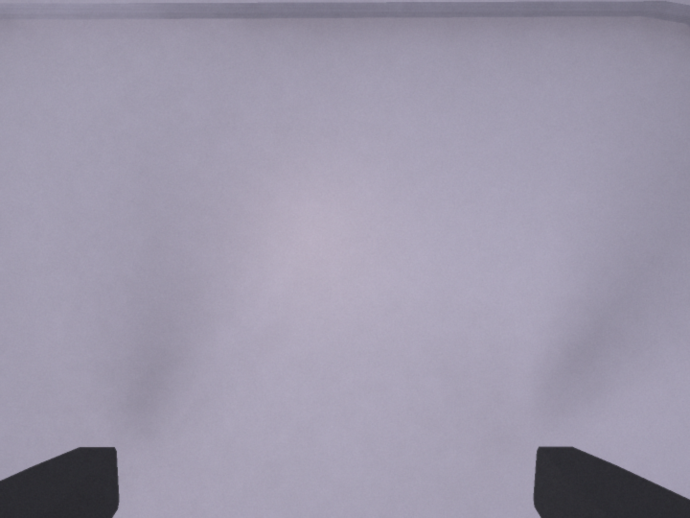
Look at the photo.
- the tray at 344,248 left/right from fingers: right: 0.3cm
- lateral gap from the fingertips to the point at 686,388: right: 8.3cm
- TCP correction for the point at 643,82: right: 6.9cm, up: 8.1cm
